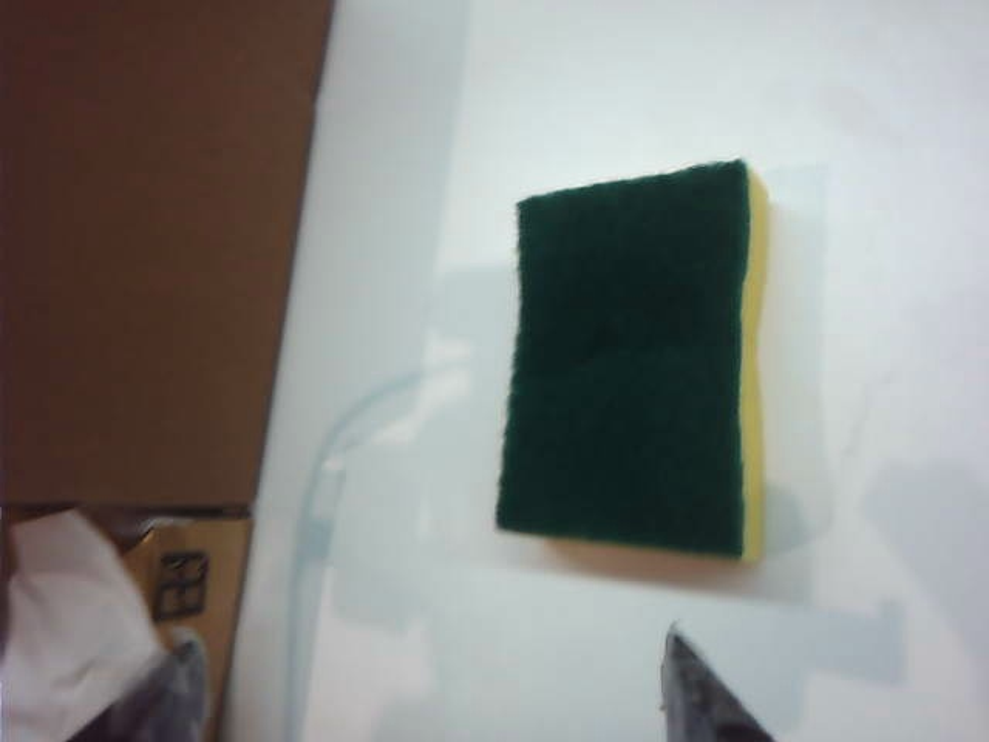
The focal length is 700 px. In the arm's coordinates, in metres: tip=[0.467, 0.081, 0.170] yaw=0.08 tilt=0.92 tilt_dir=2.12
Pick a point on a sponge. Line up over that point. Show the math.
Sponge: pixel (635, 379)
Spot straight below the gripper: (699, 596)
Gap right in the image: about -0.006 m
Gap up in the image: about 0.058 m
Image right, in the arm's axes = (cos(yaw), sin(yaw)) = (cos(0.08), sin(0.08)) = (0.997, 0.080)
Image up, in the arm's axes = (-sin(yaw), cos(yaw)) = (-0.080, 0.997)
Move = gap right * image right + gap up * image up = -0.006 * (0.997, 0.080) + 0.058 * (-0.080, 0.997) = (-0.011, 0.057) m
New position = tip + move = (0.467, 0.081) + (-0.011, 0.057) = (0.456, 0.138) m
Length of the move = sqrt((-0.011)^2 + 0.057^2) = 0.058 m
Already lined up (within 0.02 m)? 0.058 >= 0.02, so no
